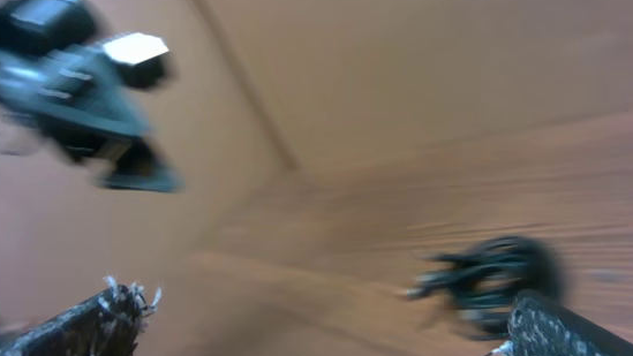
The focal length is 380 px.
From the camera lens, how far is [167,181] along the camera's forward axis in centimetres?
36.6

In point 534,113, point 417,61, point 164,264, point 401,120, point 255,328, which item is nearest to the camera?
point 255,328

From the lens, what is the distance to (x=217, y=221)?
1.056 metres

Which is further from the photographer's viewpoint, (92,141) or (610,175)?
(610,175)

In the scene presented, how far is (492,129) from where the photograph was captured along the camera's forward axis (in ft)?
2.098

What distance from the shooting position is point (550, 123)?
1.874ft

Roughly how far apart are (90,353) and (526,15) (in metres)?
0.618

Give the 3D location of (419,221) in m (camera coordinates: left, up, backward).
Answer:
(-0.146, -0.062, -0.529)

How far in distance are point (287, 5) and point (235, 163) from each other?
1.587 feet

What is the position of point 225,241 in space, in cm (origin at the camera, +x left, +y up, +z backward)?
(20.8, -14.5, -87.0)

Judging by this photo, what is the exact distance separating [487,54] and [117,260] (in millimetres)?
916

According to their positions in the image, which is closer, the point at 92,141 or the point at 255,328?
the point at 92,141

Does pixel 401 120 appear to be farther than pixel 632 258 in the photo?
Yes

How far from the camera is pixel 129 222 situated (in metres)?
0.941

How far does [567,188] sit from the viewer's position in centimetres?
42.8

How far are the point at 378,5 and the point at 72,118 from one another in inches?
21.48

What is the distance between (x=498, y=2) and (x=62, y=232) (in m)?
0.977

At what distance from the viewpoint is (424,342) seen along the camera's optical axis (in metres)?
0.341

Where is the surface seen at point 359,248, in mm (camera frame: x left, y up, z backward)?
(-63, -102, -546)

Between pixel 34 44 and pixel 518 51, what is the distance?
0.601 metres

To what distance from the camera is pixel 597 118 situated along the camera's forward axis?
0.523m

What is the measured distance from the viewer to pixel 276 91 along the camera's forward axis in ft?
3.215

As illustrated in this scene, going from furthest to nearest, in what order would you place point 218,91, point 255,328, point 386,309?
point 218,91
point 255,328
point 386,309
